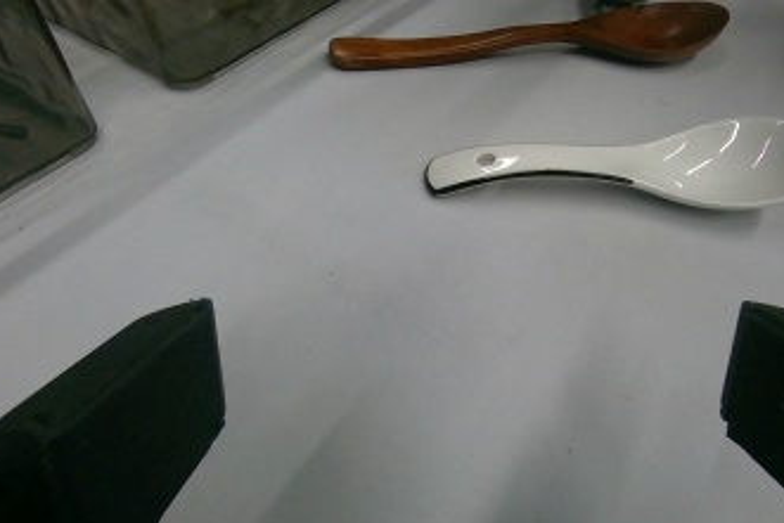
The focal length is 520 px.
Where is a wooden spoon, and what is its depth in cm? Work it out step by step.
Position in the image: (647, 31)
Edges: (332, 40), (718, 31)
Size in the image = √((718 - 332)² + (40 - 31)²) = 386 px
Real size ≈ 17.0 cm
Depth = focal length · real size / size in the image = 520 · 17.0 / 386 = 22.9 cm
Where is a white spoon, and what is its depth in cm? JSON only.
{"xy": [742, 162], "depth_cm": 18.1}
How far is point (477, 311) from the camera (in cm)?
14.9
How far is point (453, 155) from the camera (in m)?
0.18
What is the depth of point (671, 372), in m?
0.14
